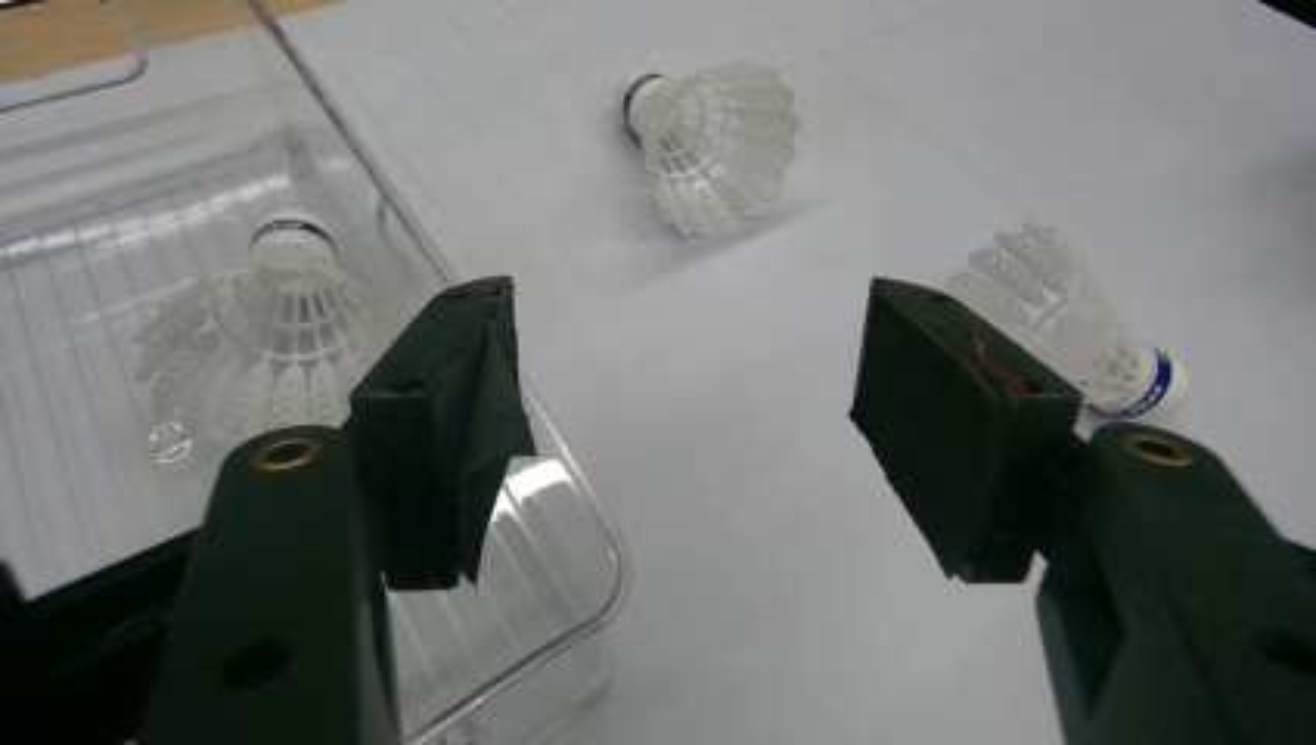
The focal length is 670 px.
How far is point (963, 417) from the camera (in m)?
0.08
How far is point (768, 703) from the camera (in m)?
0.17
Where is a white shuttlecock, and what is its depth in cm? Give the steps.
Pixel: (734, 147)
Edge pixels: (704, 72), (723, 232)
Apparent size = √((723 - 704)² + (232 - 72)²) = 161 px
Actual size ≈ 5.9 cm
Depth = focal length × actual size / apparent size = 670 × 5.9 / 161 = 24.6 cm
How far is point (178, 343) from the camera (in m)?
0.21
